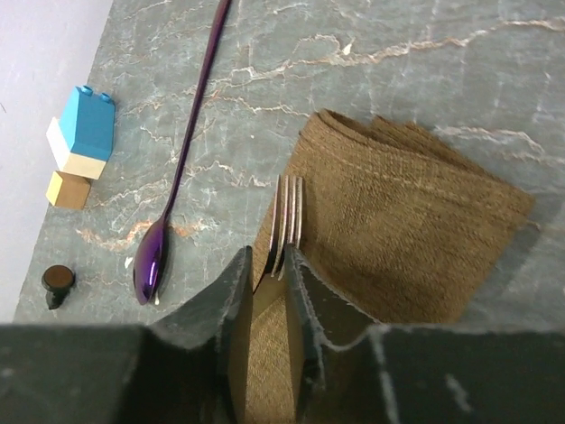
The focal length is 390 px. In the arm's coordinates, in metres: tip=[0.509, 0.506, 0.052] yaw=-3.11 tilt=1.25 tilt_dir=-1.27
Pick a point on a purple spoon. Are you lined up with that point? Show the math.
Purple spoon: at (148, 261)
Where the gripper would land if it went straight down: (318, 261)
Offset right in the picture ≈ -0.123 m
Offset up in the picture ≈ 0.010 m
Picture right, in the arm's axes = (cos(yaw), sin(yaw)) = (cos(-3.11), sin(-3.11)) = (-1.000, -0.032)
Picture up, in the arm's axes = (-sin(yaw), cos(yaw)) = (0.032, -1.000)
Move = offset right × picture right + offset up × picture up = -0.123 × (-1.000, -0.032) + 0.010 × (0.032, -1.000) = (0.123, -0.006) m
New position = tip + move = (0.509, 0.506) + (0.123, -0.006) = (0.632, 0.500) m
Length of the move = √(0.123² + (-0.006)²) = 0.123 m
Lined up (within 0.02 m)? 0.123 ≥ 0.02, so no
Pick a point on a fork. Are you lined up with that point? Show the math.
Fork: at (289, 196)
Where the gripper would land if it went straight down: (318, 261)
Offset right in the picture ≈ 0.009 m (measured in the arm's xy plane; from this camera angle, the point appears left of the landing spot)
Offset up in the picture ≈ 0.022 m
Picture right, in the arm's axes = (cos(yaw), sin(yaw)) = (cos(-3.11), sin(-3.11)) = (-1.000, -0.032)
Picture up, in the arm's axes = (-sin(yaw), cos(yaw)) = (0.032, -1.000)
Move = offset right × picture right + offset up × picture up = 0.009 × (-1.000, -0.032) + 0.022 × (0.032, -1.000) = (-0.008, -0.022) m
New position = tip + move = (0.509, 0.506) + (-0.008, -0.022) = (0.501, 0.484) m
Length of the move = √((-0.008)² + (-0.022)²) = 0.023 m
Lined up (within 0.02 m)? 0.023 ≥ 0.02, so no
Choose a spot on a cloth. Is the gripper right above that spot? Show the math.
Cloth: at (413, 218)
Where the gripper would land if it went straight down: (318, 261)
Offset right in the picture ≈ 0.055 m
Offset up in the picture ≈ 0.005 m
Picture right, in the arm's axes = (cos(yaw), sin(yaw)) = (cos(-3.11), sin(-3.11)) = (-1.000, -0.032)
Picture up, in the arm's axes = (-sin(yaw), cos(yaw)) = (0.032, -1.000)
Move = offset right × picture right + offset up × picture up = 0.055 × (-1.000, -0.032) + 0.005 × (0.032, -1.000) = (-0.055, -0.007) m
New position = tip + move = (0.509, 0.506) + (-0.055, -0.007) = (0.454, 0.499) m
Length of the move = √((-0.055)² + (-0.007)²) = 0.055 m
Lined up (within 0.02 m)? 0.055 ≥ 0.02, so no
